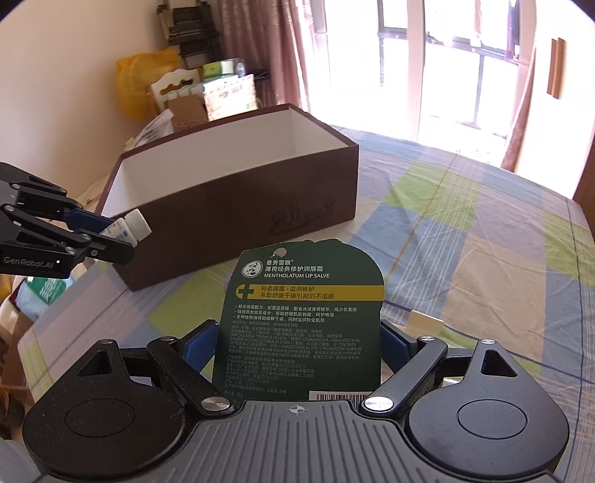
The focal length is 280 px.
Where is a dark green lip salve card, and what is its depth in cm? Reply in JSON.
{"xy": [300, 326], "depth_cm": 13.0}
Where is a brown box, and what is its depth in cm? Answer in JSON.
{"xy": [222, 188], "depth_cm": 29.3}
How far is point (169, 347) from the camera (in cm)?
8.5
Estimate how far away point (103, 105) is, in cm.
114.1
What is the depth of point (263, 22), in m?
1.274
